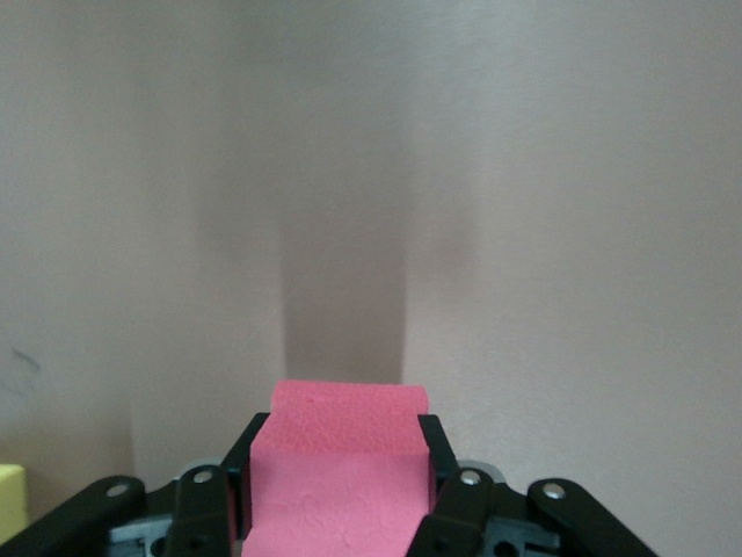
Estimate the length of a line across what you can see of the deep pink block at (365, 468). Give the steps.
Actual span ≈ 5.0 cm
Edge pixels: (251, 468), (428, 468)
Span in the image = 428 - 251 = 177 px
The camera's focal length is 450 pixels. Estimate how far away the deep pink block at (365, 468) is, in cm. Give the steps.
Depth = focal length * actual span / span in the image = 450 * 5.0 / 177 = 12.7 cm
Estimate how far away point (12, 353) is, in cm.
26.4
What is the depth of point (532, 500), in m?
0.11
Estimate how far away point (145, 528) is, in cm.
10.3
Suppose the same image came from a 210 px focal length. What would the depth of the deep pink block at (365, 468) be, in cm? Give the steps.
Depth = focal length * actual span / span in the image = 210 * 5.0 / 177 = 5.9 cm
